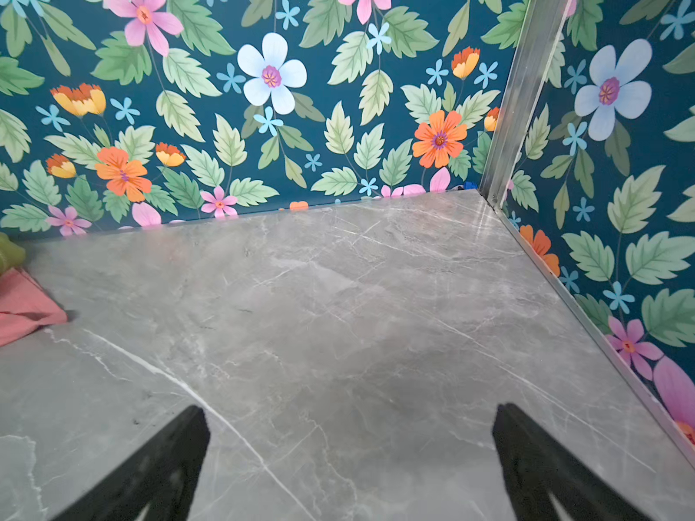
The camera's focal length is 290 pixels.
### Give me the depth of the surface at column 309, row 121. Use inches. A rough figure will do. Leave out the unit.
17

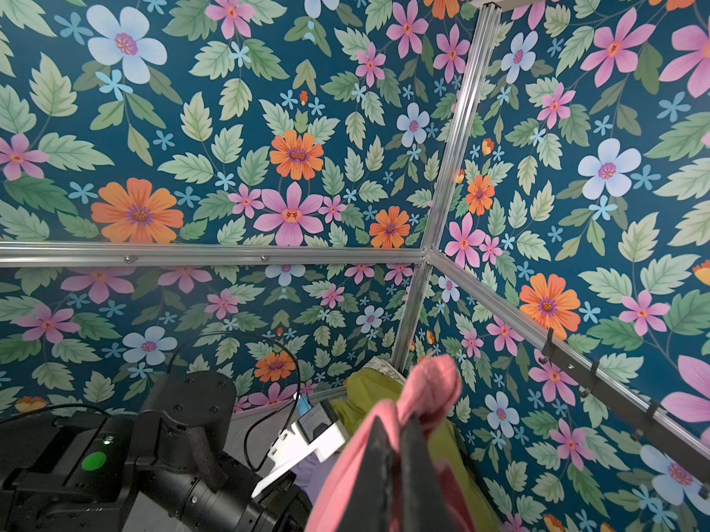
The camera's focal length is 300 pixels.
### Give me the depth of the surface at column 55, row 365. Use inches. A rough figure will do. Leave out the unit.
24

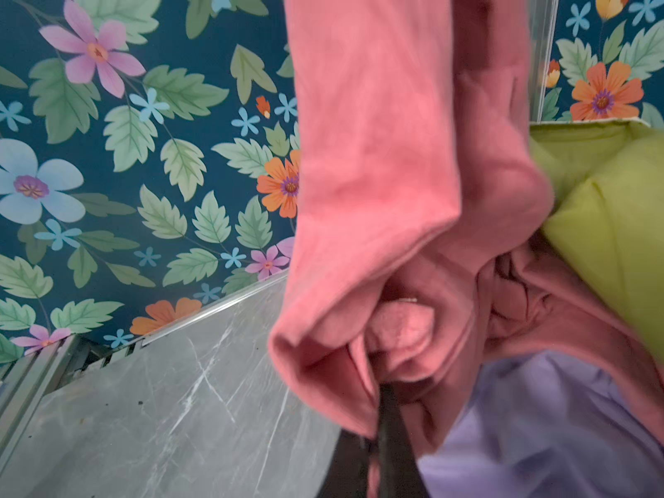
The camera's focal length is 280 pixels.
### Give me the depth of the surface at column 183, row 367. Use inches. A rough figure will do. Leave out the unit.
13

